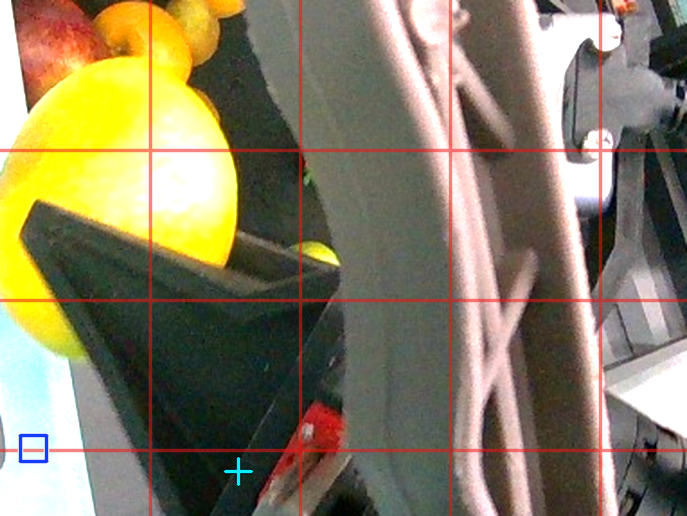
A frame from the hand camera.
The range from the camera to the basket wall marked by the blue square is 0.228 metres.
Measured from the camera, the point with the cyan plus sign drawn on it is 0.129 metres away.
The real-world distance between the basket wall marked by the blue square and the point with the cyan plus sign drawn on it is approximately 0.128 metres.
